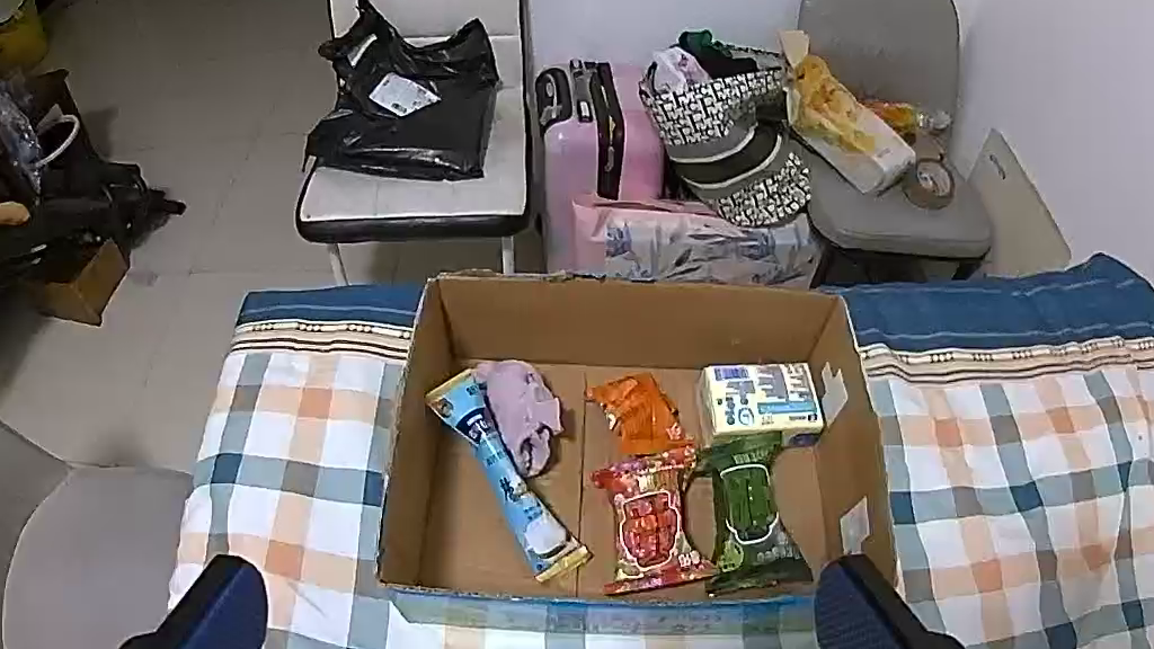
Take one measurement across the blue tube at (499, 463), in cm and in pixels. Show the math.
Actual span: about 17.2 cm
Endpoints: (448, 381), (566, 571)
Span in the image = sqrt((566 - 448)^2 + (571 - 381)^2) = 224 px
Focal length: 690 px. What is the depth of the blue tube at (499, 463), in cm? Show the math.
Depth = focal length * actual span / span in the image = 690 * 17.2 / 224 = 53.0 cm
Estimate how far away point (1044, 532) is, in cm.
50.1
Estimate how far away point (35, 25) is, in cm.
257.0
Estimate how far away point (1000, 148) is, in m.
1.147
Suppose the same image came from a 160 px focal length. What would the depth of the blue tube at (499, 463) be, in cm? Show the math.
Depth = focal length * actual span / span in the image = 160 * 17.2 / 224 = 12.3 cm
